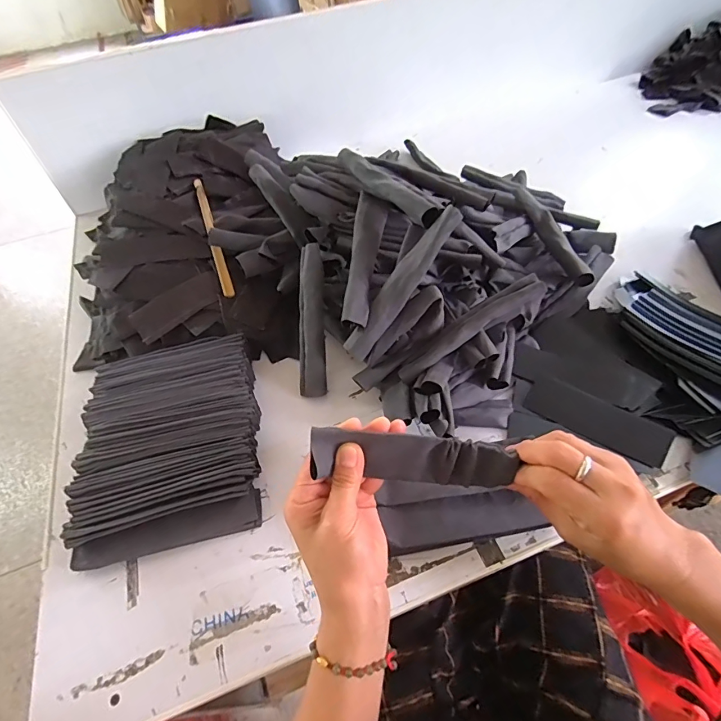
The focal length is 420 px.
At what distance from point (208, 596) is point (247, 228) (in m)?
0.477

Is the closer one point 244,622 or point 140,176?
point 244,622

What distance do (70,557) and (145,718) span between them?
0.561 ft

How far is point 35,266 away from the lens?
2025mm

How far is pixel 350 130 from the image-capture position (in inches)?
35.63

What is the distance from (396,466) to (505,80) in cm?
104.3

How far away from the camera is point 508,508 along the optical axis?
417 mm

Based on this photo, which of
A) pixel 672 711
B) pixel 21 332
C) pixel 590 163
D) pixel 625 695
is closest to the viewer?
pixel 625 695

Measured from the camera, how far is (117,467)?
0.450 meters

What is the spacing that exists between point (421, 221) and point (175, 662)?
1.606 feet

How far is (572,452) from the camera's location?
11.40 inches

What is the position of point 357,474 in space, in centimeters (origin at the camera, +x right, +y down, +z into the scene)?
(-0.2, 8.8, 32.3)

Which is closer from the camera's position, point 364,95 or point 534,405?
point 534,405

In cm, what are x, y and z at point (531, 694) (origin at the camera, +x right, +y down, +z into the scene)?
(19.2, 37.6, 47.2)

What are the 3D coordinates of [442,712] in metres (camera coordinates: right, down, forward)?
(0.089, 0.381, 0.453)

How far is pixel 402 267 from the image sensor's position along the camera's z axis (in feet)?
1.469

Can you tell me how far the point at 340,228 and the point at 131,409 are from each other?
335 mm

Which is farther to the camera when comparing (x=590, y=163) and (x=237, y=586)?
(x=590, y=163)

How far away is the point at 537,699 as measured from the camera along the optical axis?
46.8 centimetres

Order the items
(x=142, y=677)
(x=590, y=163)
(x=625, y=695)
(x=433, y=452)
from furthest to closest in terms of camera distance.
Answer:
(x=590, y=163), (x=625, y=695), (x=142, y=677), (x=433, y=452)

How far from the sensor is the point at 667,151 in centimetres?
95.8

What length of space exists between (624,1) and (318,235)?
0.926 metres

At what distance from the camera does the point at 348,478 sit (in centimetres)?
31.7
